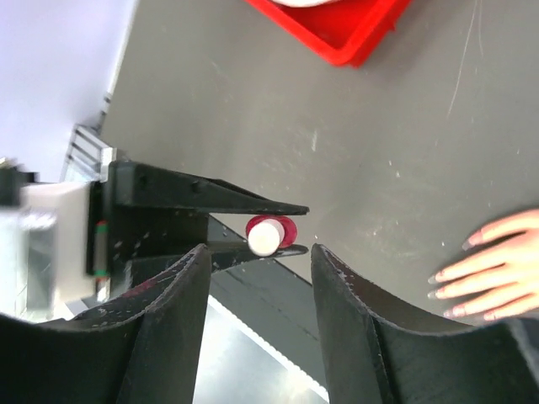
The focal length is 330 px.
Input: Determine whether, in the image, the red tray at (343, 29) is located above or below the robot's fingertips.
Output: above
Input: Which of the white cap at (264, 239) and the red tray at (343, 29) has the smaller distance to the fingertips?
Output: white cap
